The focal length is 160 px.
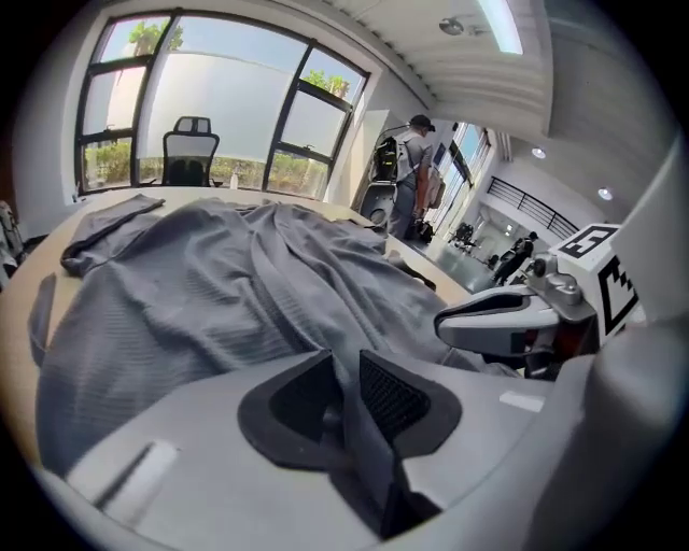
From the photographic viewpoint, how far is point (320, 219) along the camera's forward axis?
1.297ft

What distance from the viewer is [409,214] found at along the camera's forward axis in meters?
1.443

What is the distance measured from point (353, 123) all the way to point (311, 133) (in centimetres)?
60.6

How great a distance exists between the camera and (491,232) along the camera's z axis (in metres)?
5.097

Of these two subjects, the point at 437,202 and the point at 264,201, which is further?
the point at 437,202

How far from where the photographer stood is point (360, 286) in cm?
21.6

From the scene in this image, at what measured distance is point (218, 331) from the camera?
0.098 meters

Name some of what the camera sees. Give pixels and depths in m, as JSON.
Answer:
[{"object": "robe", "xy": [214, 290], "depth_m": 0.135}]

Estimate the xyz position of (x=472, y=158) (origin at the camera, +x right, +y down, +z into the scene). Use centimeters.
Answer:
(431.8, -378.3, 385.6)

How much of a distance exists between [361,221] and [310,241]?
1.371 ft

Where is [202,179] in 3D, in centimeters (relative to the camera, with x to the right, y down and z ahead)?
(-124.7, -83.9, 106.9)

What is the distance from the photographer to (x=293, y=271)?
192mm

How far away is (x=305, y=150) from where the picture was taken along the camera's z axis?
189.8 centimetres

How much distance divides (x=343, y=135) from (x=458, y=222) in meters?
5.773

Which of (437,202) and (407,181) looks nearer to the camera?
(407,181)

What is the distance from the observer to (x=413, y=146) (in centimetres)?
110.9

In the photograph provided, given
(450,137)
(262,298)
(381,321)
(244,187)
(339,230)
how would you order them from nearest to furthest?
(262,298) < (381,321) < (339,230) < (244,187) < (450,137)

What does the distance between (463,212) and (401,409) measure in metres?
7.394
